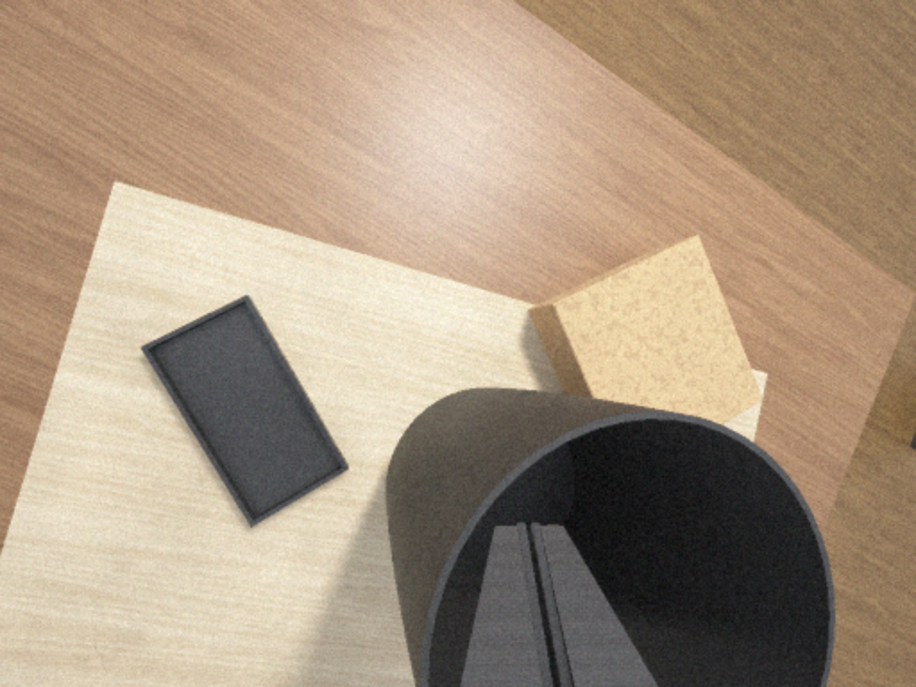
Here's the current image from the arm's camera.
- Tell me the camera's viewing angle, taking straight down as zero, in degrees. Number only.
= 13
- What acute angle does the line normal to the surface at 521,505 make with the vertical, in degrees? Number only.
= 0
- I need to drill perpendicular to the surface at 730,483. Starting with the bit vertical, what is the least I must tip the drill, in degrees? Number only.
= 89
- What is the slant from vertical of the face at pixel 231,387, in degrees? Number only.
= 90
